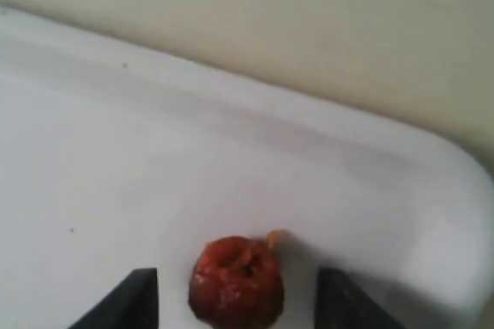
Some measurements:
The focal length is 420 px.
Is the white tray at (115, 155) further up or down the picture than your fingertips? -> Up.
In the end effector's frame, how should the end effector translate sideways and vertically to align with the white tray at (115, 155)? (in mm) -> Left 37 millimetres, up 38 millimetres.
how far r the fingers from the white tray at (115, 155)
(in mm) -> Approx. 55 millimetres.
